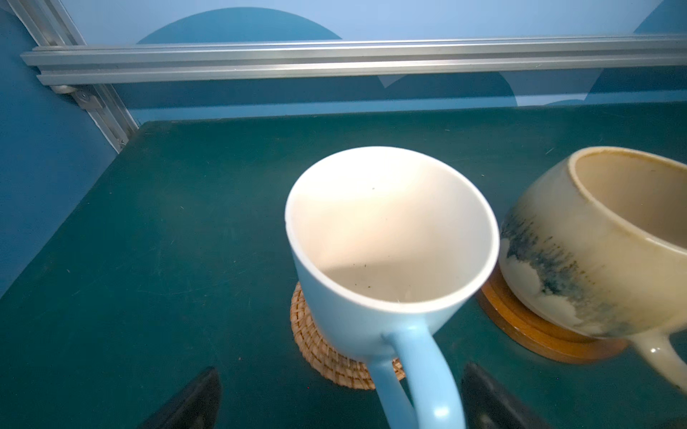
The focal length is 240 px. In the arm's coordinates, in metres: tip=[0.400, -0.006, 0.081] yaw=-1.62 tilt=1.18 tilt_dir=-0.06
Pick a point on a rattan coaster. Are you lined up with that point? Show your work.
Rattan coaster: pixel (347, 371)
Going straight down, the gripper lands at: (336, 405)
Error right in the image ≈ 0.007 m
Error up in the image ≈ 0.016 m
Image right, in the arm's axes = (cos(yaw), sin(yaw)) = (cos(-1.62), sin(-1.62)) = (-0.049, -0.999)
Image up, in the arm's axes = (-sin(yaw), cos(yaw)) = (0.999, -0.049)
Move = error right × image right + error up × image up = 0.007 × (-0.049, -0.999) + 0.016 × (0.999, -0.049) = (0.016, -0.008) m
Goal = tip + move = (0.400, -0.006) + (0.016, -0.008) = (0.416, -0.014) m
Length of the move = √(0.016² + (-0.008)²) = 0.018 m
Lined up (within 0.02 m)? 0.018 < 0.02, so yes
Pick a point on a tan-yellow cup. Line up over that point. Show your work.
Tan-yellow cup: pixel (592, 258)
Going straight down, the gripper lands at: (336, 405)
Error right in the image ≈ 0.123 m
Error up in the image ≈ 0.042 m
Image right, in the arm's axes = (cos(yaw), sin(yaw)) = (cos(-1.62), sin(-1.62)) = (-0.049, -0.999)
Image up, in the arm's axes = (-sin(yaw), cos(yaw)) = (0.999, -0.049)
Move = error right × image right + error up × image up = 0.123 × (-0.049, -0.999) + 0.042 × (0.999, -0.049) = (0.036, -0.125) m
Goal = tip + move = (0.400, -0.006) + (0.036, -0.125) = (0.436, -0.131) m
Length of the move = √(0.036² + (-0.125)²) = 0.130 m
Lined up to begin with (within 0.02 m)? 0.130 ≥ 0.02, so no
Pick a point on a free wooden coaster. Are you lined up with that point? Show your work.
Free wooden coaster: pixel (552, 341)
Going straight down, the gripper lands at: (336, 405)
Error right in the image ≈ 0.145 m
Error up in the image ≈ 0.029 m
Image right, in the arm's axes = (cos(yaw), sin(yaw)) = (cos(-1.62), sin(-1.62)) = (-0.049, -0.999)
Image up, in the arm's axes = (-sin(yaw), cos(yaw)) = (0.999, -0.049)
Move = error right × image right + error up × image up = 0.145 × (-0.049, -0.999) + 0.029 × (0.999, -0.049) = (0.022, -0.146) m
Goal = tip + move = (0.400, -0.006) + (0.022, -0.146) = (0.422, -0.152) m
Length of the move = √(0.022² + (-0.146)²) = 0.148 m
Lined up (within 0.02 m)? 0.148 ≥ 0.02, so no
